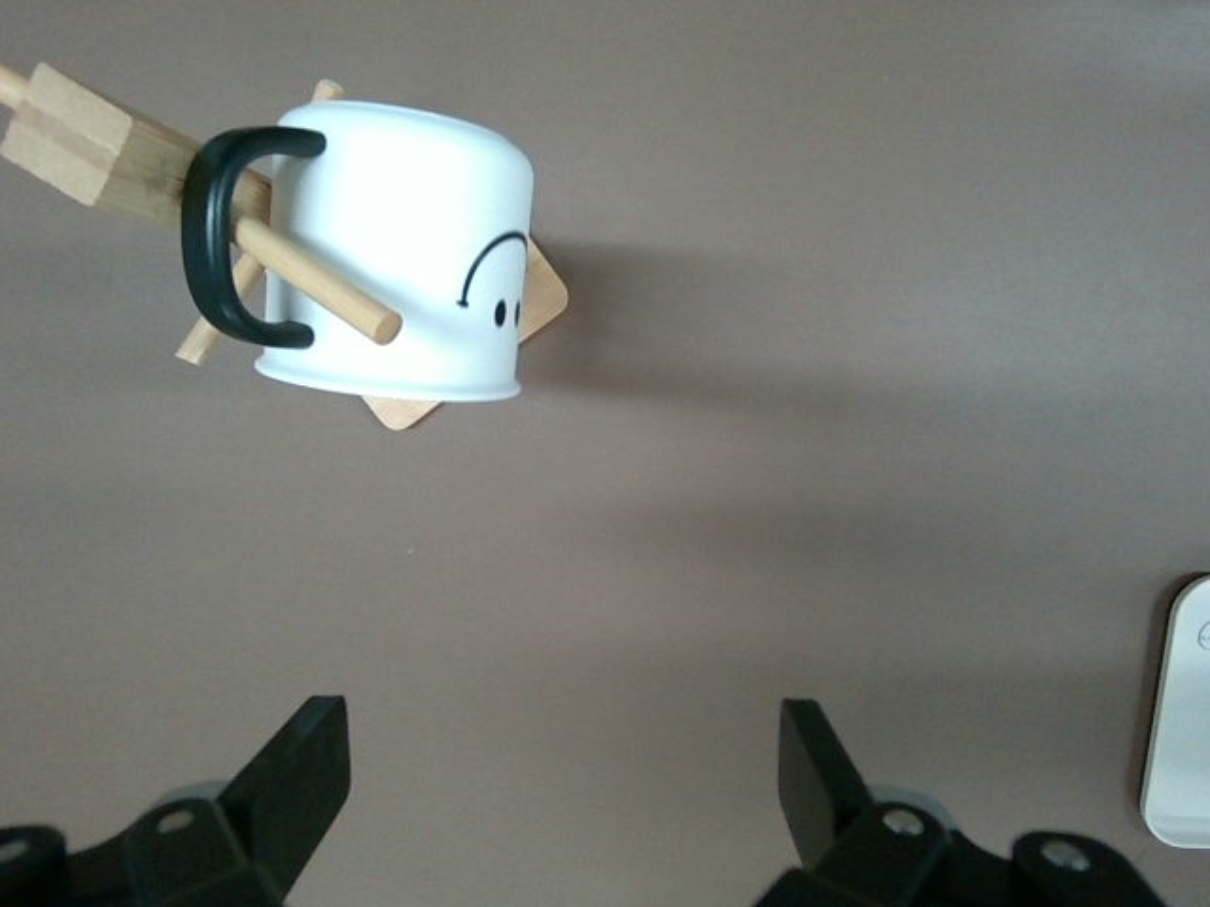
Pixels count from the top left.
The estimated width of the cup is 0.104 m.
The cup has a depth from the camera of 0.222 m.
